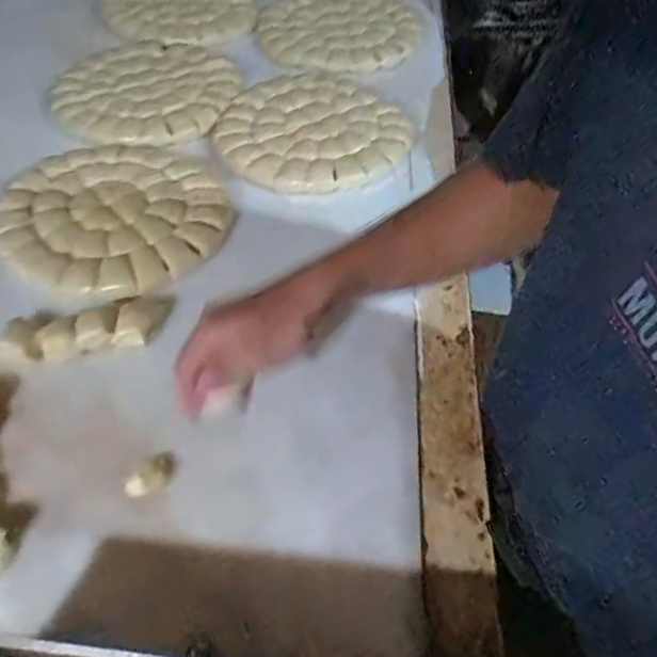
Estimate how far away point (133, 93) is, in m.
0.955
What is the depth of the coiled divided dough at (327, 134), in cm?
90.3
